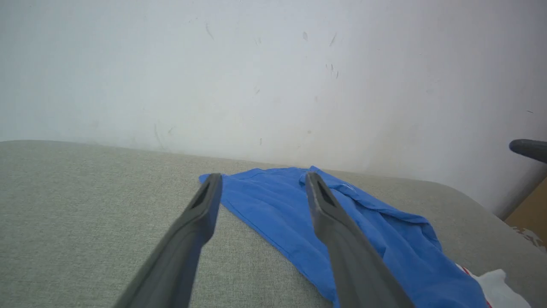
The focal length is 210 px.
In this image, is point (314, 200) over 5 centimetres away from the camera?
Yes
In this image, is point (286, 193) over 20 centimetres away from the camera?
Yes
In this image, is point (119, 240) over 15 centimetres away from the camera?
Yes
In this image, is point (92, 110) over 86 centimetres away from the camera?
No
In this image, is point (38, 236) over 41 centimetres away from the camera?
No
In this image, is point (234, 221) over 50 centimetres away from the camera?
No
